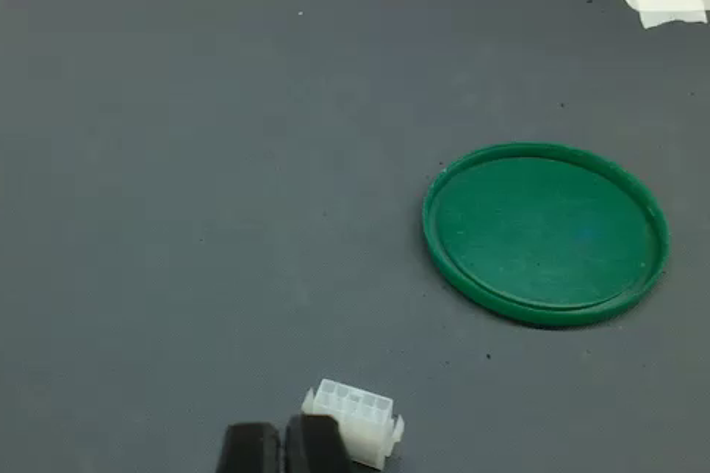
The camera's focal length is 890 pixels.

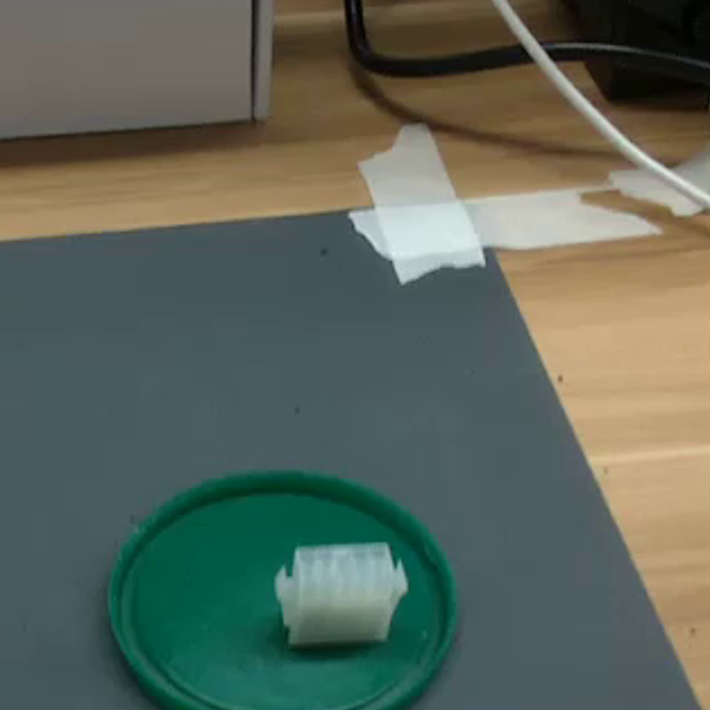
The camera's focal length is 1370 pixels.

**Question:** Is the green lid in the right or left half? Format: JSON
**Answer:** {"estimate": "left"}

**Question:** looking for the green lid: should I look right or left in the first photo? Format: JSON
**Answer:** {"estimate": "right"}

